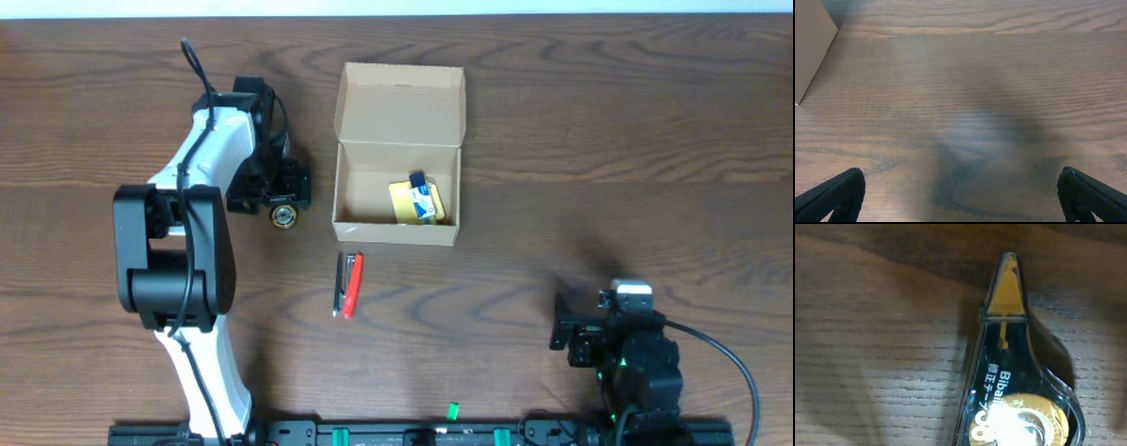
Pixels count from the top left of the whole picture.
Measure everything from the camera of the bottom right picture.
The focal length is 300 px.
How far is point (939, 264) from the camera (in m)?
0.07
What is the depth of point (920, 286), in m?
0.07
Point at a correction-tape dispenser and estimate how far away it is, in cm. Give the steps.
Location: (1009, 420)
Edges: (961, 390), (1082, 414)
Apparent span = √((1082 - 961)² + (414 - 390)²) = 123 px
True span ≈ 3.4 cm
Depth = focal length · true span / apparent span = 300 · 3.4 / 123 = 8.3 cm
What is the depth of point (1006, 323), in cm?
6.8
